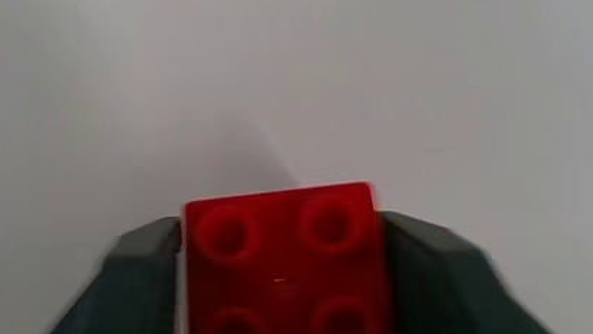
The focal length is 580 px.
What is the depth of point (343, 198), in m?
0.087
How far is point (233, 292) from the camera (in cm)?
8.6
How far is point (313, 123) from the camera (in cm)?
12.9
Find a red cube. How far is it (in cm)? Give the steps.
Pixel: (287, 289)
Edges: (187, 301), (390, 282)
Apparent size = √((390 - 187)² + (301 - 282)²) = 204 px
True size ≈ 3.1 cm
Distance = focal length × true size / apparent size = 580 × 3.1 / 204 = 8.8 cm
